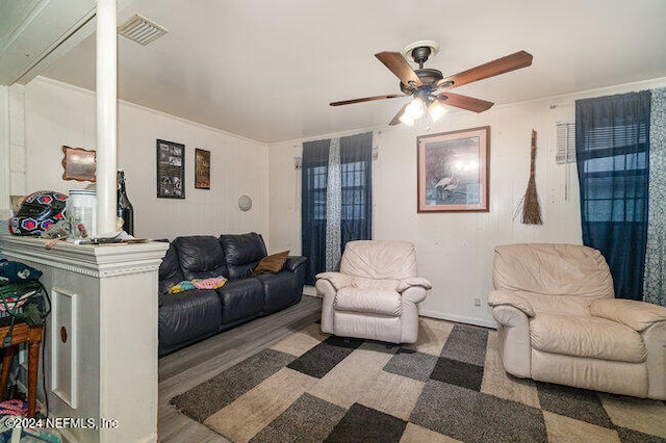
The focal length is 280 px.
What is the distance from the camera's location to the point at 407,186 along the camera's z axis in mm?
3691

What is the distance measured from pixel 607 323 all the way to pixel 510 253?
0.92 metres

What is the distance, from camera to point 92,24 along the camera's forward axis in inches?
62.2

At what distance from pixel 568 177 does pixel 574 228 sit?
0.52 metres

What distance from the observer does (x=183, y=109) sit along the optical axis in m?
3.32

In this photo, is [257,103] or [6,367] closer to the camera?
[6,367]

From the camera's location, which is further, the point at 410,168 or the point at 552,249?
the point at 410,168

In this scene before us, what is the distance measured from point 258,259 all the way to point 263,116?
1943 mm

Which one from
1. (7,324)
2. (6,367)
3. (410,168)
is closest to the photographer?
(7,324)

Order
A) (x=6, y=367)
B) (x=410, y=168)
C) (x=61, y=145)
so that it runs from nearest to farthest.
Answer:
(x=6, y=367), (x=61, y=145), (x=410, y=168)

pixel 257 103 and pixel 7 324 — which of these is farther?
pixel 257 103

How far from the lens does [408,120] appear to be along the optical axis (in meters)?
2.07

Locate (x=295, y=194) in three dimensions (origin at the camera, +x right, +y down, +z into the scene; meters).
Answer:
(-0.62, -0.43, 4.59)

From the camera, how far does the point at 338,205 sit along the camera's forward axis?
409cm

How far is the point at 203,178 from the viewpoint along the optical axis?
387cm

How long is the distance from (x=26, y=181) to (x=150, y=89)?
132 centimetres

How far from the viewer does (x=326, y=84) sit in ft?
8.78

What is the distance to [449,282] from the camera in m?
3.42

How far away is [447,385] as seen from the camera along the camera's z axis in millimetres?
2047

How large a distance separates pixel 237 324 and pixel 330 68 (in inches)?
108

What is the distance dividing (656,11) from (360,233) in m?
3.05

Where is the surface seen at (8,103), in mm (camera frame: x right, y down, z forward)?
(-2668, -972, 2332)

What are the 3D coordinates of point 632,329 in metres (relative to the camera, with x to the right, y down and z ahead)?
(1.97, 0.71, 1.87)
